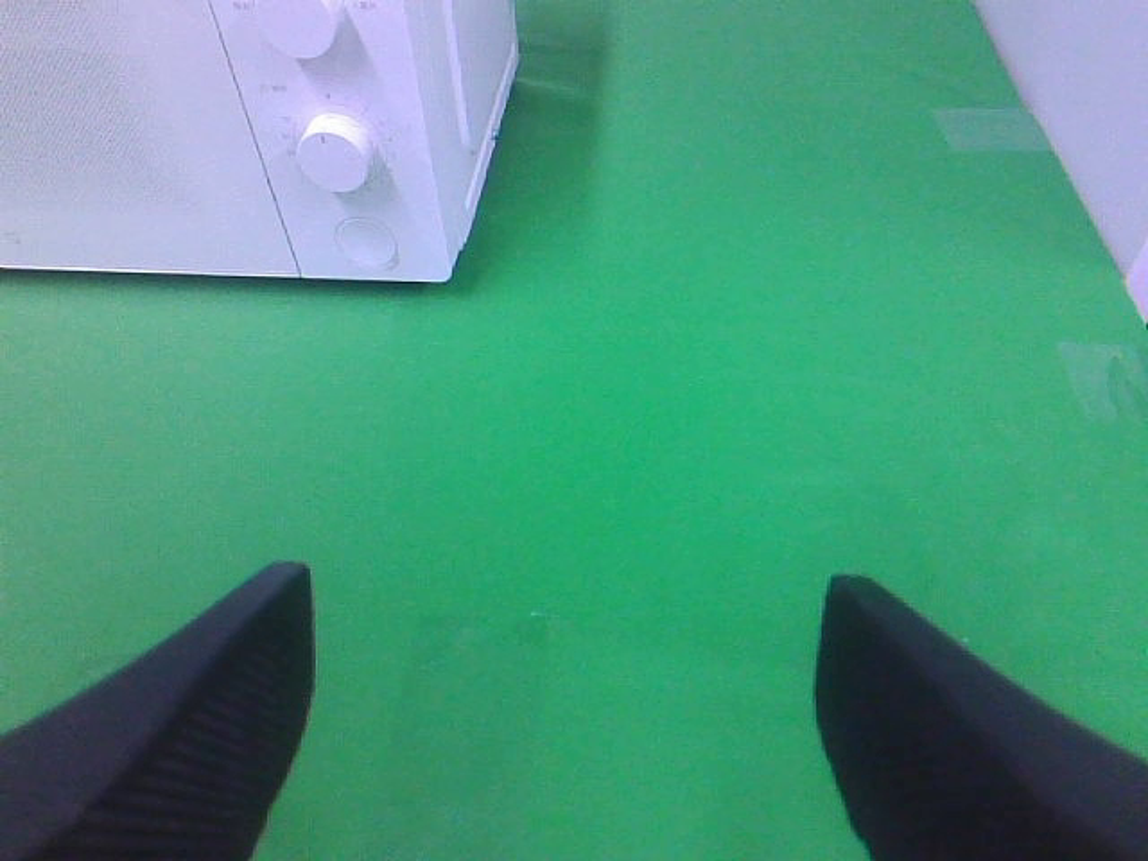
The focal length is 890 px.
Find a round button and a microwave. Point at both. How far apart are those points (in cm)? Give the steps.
Round button: at (336, 151), depth ~ 45.1 cm
Microwave: at (289, 139), depth ~ 46.5 cm
Offset in the image plane ~ 2.9 cm
Depth offset = 46.5 - 45.1 = 1.4 cm
Distance = sqrt(offset in the image plane**2 + depth offset**2) = sqrt(2.9**2 + 1.4**2) = 3.2 cm
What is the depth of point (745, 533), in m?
0.42
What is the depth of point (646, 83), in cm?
69.5
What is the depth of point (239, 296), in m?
0.54
